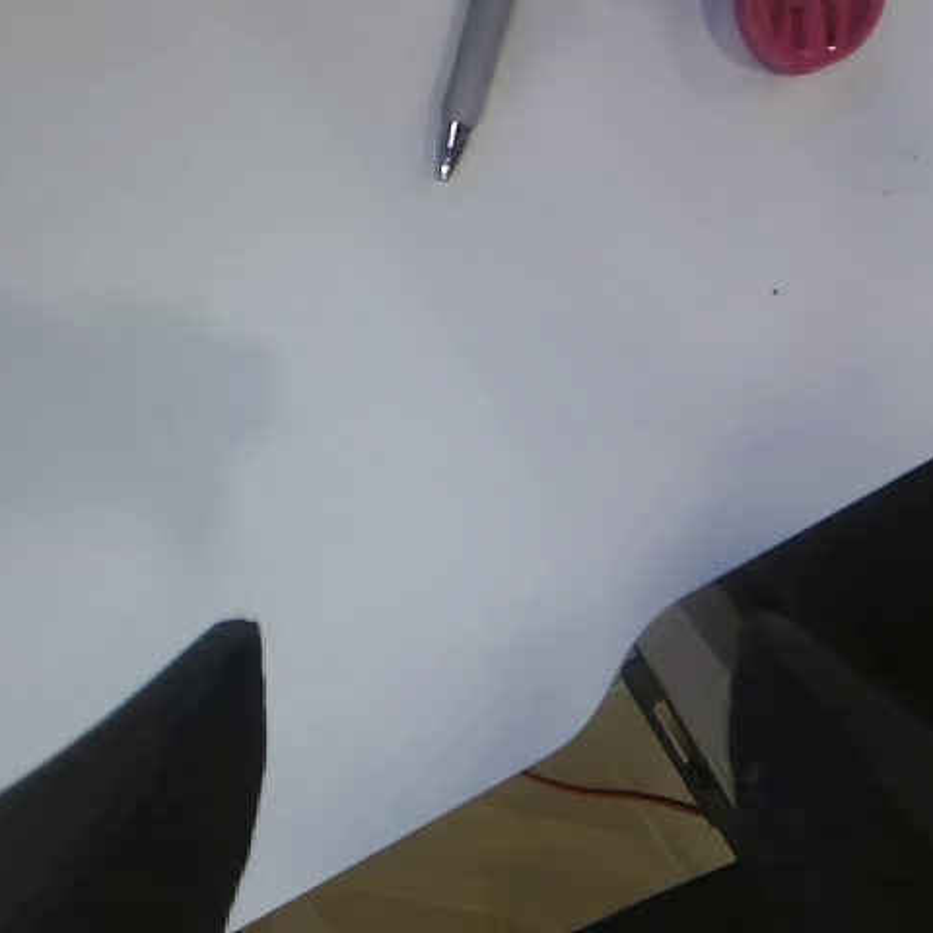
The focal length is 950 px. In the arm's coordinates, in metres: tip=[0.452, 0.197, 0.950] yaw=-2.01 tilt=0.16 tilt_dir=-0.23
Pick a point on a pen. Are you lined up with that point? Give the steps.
Pen: pixel (481, 53)
Spot straight below the gripper: (507, 416)
Offset right in the image ≈ -0.008 m
Offset up in the image ≈ 0.102 m
Image right, in the arm's axes = (cos(yaw), sin(yaw)) = (cos(-2.01), sin(-2.01)) = (-0.425, -0.905)
Image up, in the arm's axes = (-sin(yaw), cos(yaw)) = (0.905, -0.425)
Move = offset right × image right + offset up × image up = -0.008 × (-0.425, -0.905) + 0.102 × (0.905, -0.425) = (0.096, -0.036) m
New position = tip + move = (0.452, 0.197) + (0.096, -0.036) = (0.548, 0.161) m
Length of the move = √(0.096² + (-0.036)²) = 0.103 m
Lined up (within 0.02 m)? 0.103 ≥ 0.02, so no
